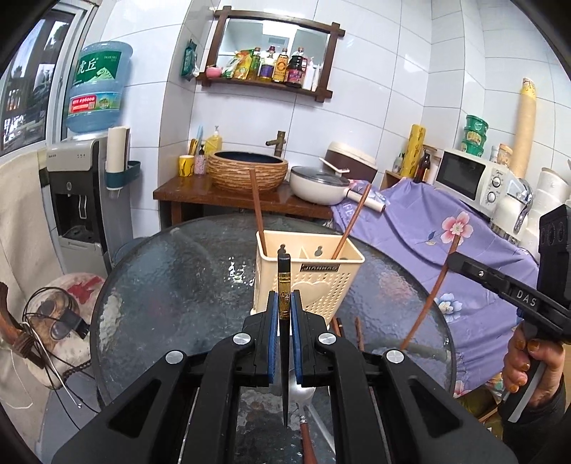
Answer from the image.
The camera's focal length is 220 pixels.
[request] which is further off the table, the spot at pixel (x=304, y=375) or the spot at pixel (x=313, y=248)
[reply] The spot at pixel (x=304, y=375) is higher.
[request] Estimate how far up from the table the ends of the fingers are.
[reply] The drop is 206 mm.
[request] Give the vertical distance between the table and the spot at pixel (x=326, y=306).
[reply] Its height is 67 mm.
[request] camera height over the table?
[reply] It's 297 mm up.
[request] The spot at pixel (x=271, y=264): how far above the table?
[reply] Its height is 150 mm.
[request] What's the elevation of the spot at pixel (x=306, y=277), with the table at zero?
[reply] It's 130 mm up.
